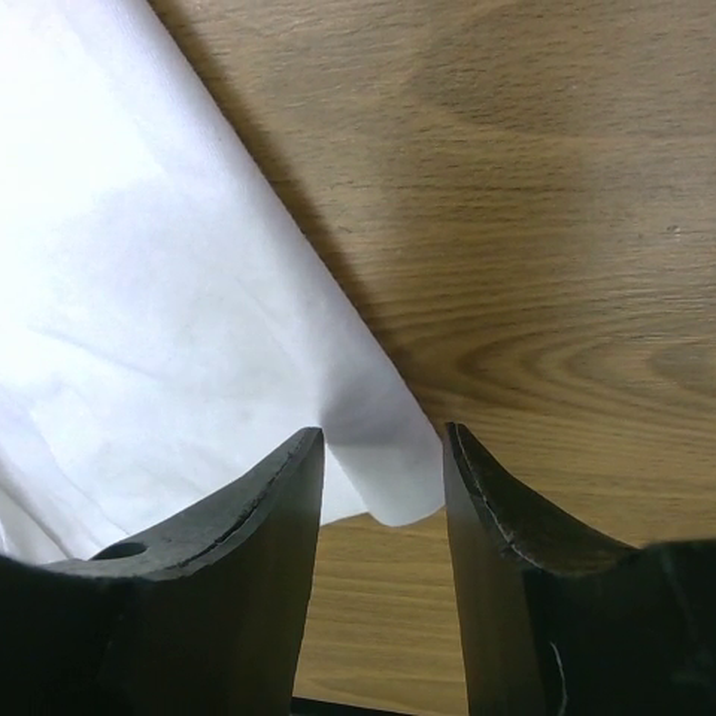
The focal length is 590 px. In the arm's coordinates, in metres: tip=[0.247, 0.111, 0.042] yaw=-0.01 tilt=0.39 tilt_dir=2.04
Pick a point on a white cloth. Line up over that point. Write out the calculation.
White cloth: at (136, 324)
Where the gripper would land: (391, 413)
Gap right in the picture ≈ -0.068 m
Gap up in the picture ≈ 0.023 m
Picture right, in the arm's axes = (cos(yaw), sin(yaw)) = (cos(-0.01), sin(-0.01)) = (1.000, -0.010)
Picture up, in the arm's axes = (-sin(yaw), cos(yaw)) = (0.010, 1.000)
Move = gap right * picture right + gap up * picture up = -0.068 * (1.000, -0.010) + 0.023 * (0.010, 1.000) = (-0.068, 0.024) m
New position = tip + move = (0.247, 0.111) + (-0.068, 0.024) = (0.179, 0.135) m
Length of the move = sqrt((-0.068)^2 + 0.024^2) = 0.072 m
Lined up before moving (within 0.02 m)? 0.072 >= 0.02, so no
